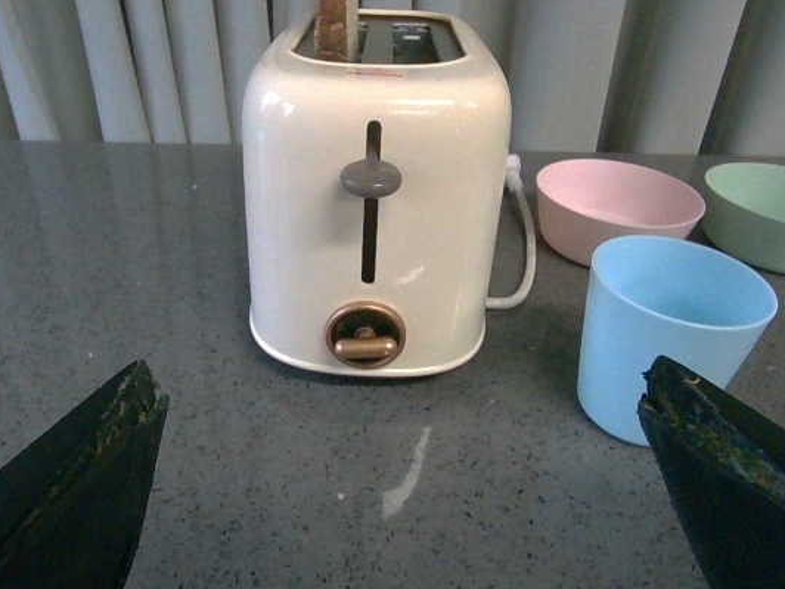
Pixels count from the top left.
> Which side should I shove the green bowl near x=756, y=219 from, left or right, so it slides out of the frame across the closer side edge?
left
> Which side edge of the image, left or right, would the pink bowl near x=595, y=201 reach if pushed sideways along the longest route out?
left
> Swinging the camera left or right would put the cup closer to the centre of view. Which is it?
right
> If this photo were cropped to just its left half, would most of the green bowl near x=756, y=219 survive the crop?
no
